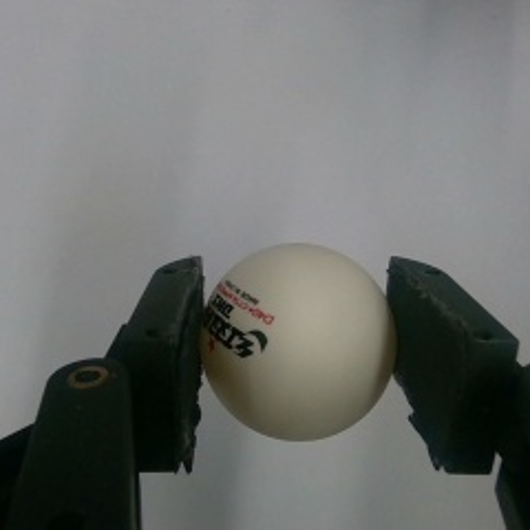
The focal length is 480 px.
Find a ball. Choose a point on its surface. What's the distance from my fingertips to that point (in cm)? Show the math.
Where the fingertips would meet: at (297, 292), depth ~ 11.2 cm
Ball: at (299, 341), depth ~ 7.4 cm
Ahead = object depth - fingertip depth = 7.4 - 11.2 = -3.8 cm
Right of the fingertips ~ -0.3 cm
Down from the fingertips ~ 0.5 cm
Straight-line distance = sqrt(ahead**2 + right**2 + down**2) = sqrt((-3.8)**2 + (-0.3)**2 + 0.5**2) = 3.8 cm
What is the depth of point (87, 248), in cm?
23.9
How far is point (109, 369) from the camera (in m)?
0.064
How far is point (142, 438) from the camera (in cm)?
6.9
